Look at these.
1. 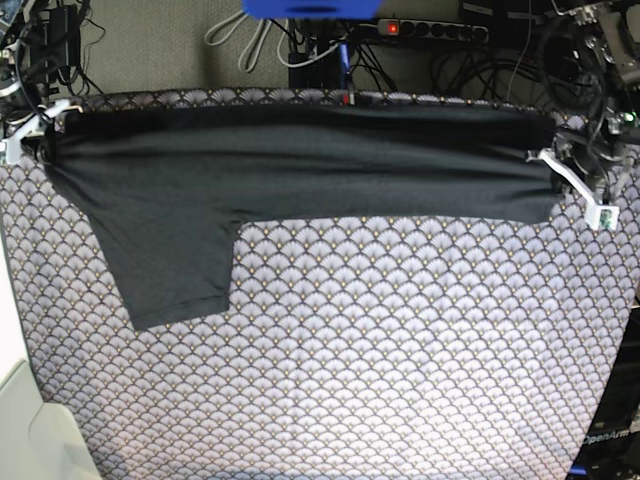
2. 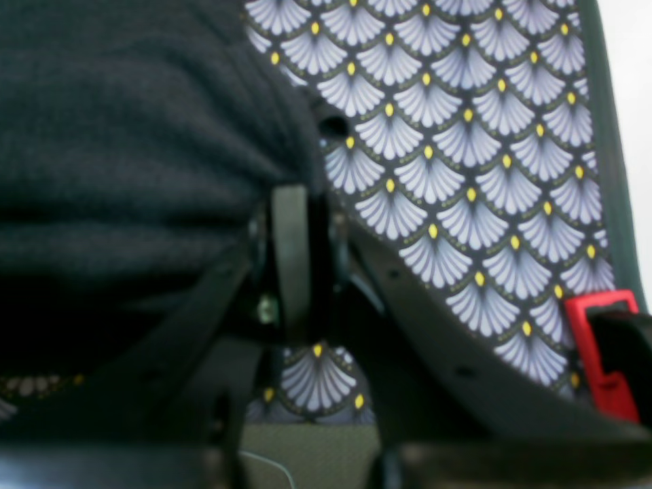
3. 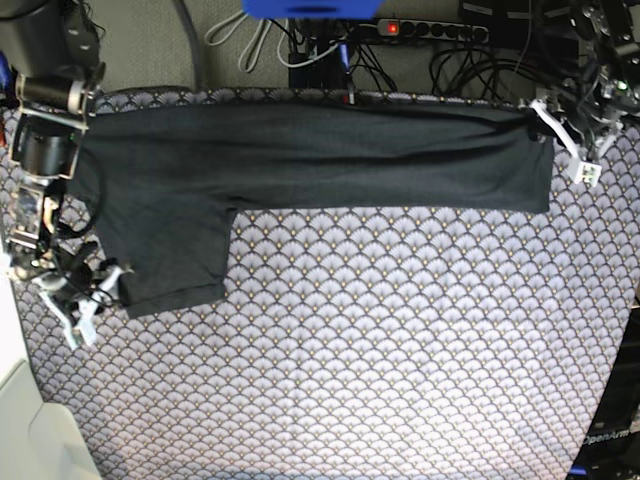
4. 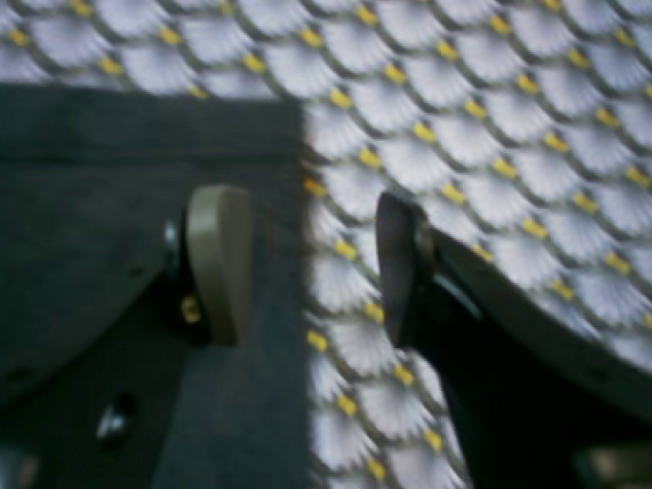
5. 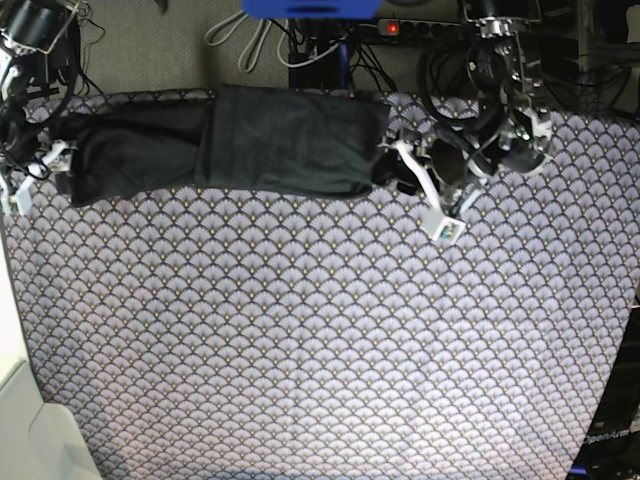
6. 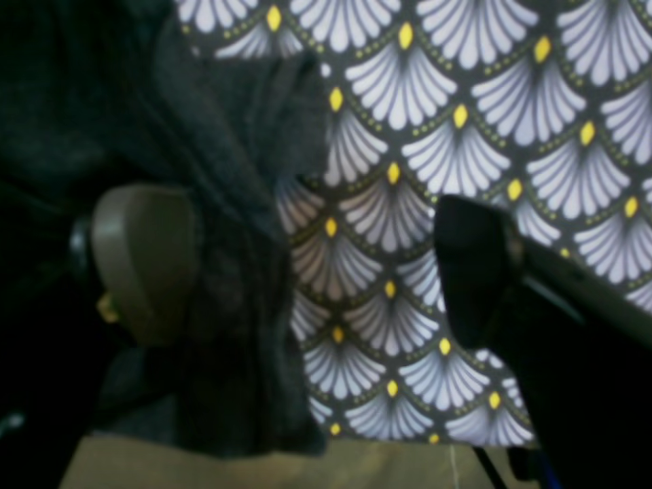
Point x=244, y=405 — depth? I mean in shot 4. ~14.6 centimetres.
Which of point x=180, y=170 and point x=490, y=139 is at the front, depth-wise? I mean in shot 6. Point x=180, y=170.
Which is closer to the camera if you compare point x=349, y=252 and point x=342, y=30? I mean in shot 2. Point x=349, y=252.
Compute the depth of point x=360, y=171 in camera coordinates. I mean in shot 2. ~17.9 centimetres.
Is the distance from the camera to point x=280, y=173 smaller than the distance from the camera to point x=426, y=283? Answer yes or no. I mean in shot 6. Yes.
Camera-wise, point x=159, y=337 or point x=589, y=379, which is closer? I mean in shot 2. Point x=159, y=337.
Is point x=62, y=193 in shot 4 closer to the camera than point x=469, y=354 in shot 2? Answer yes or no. No.
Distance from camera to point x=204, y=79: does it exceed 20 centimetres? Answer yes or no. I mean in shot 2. No.
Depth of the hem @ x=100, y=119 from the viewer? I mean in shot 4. ~14.6 centimetres.
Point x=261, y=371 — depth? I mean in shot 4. ~14.7 centimetres.
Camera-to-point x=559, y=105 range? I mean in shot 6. ~11.3 centimetres.
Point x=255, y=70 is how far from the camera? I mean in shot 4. ~15.4 centimetres.
